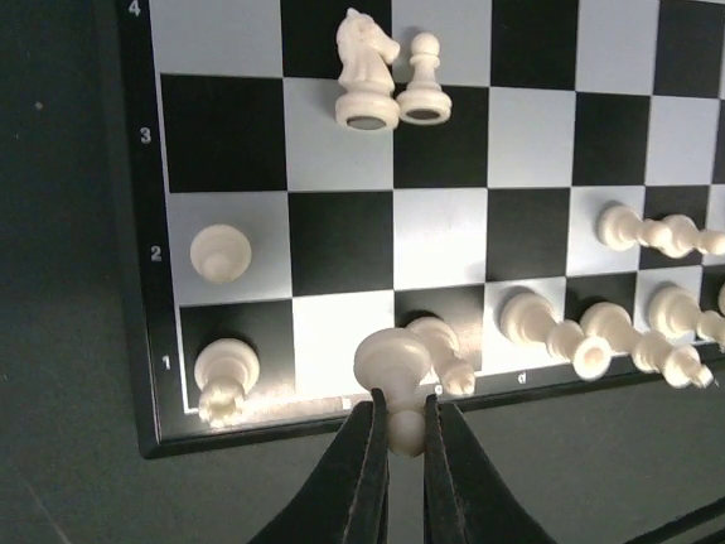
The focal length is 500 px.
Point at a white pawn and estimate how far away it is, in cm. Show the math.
Position in the image: (424, 104)
Endpoints: (412, 42), (429, 124)
Apparent size = sqrt((429 - 412)^2 + (124 - 42)^2) = 84 px
True size ≈ 2.3 cm
Depth = focal length * true size / apparent size = 500 * 2.3 / 84 = 13.7 cm
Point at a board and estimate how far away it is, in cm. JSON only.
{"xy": [634, 78], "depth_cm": 16.9}
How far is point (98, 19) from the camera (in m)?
0.124
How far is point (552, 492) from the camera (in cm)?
21.1
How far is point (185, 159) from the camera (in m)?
0.134
